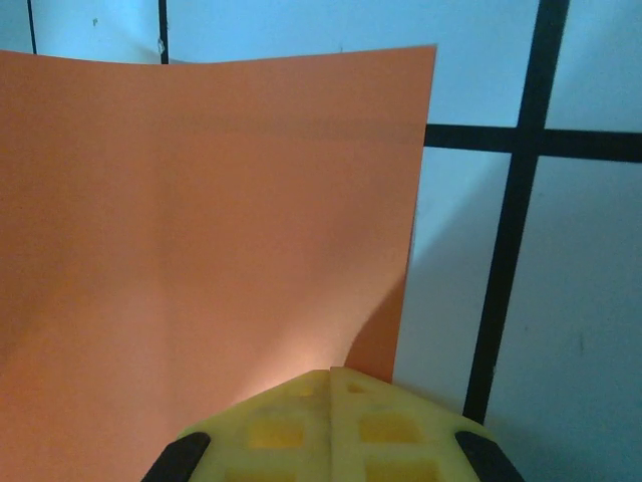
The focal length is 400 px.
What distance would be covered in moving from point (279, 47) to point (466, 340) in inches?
2.88

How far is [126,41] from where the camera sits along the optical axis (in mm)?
125

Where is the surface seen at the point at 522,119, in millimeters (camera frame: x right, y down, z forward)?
(31, -20, 61)

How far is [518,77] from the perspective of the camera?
61 mm

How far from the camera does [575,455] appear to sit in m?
0.065

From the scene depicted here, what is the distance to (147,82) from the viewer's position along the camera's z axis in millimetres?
111

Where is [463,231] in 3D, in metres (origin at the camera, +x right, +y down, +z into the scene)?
(0.025, -0.002, 0.070)

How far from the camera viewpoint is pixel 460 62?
2.57 inches

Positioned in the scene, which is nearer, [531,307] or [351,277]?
[531,307]

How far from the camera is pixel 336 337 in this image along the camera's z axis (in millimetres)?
92

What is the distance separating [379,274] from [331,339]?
2.1 cm

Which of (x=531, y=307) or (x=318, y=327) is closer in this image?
(x=531, y=307)

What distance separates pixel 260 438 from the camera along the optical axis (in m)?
0.071

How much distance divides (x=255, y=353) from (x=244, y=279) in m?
0.020

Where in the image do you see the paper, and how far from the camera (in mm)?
(201, 221), 110 mm

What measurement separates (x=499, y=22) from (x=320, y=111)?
37 mm

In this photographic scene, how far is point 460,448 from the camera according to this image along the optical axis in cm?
5.9

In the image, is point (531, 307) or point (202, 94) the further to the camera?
point (202, 94)
